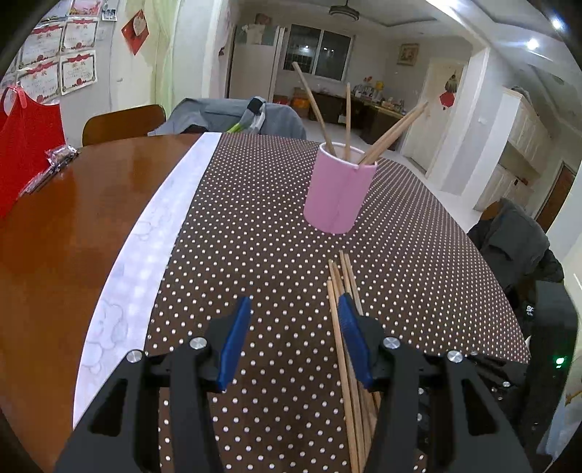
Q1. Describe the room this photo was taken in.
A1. It is an indoor living space with a large dining table, white walls and an adjoining room in the background.

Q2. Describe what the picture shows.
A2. Black gripper fingers with blue tips reach over a table with a polka-dot cloth, where some wooden sticks lie near a pink cup holding more sticks.

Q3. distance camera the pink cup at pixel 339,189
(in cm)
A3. Approx. 26.3 cm

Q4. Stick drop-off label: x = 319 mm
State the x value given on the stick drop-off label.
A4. The stick drop-off label gives an x value of 319 mm.

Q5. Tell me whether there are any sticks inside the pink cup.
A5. Yes, there are wooden sticks standing in the pink cup.

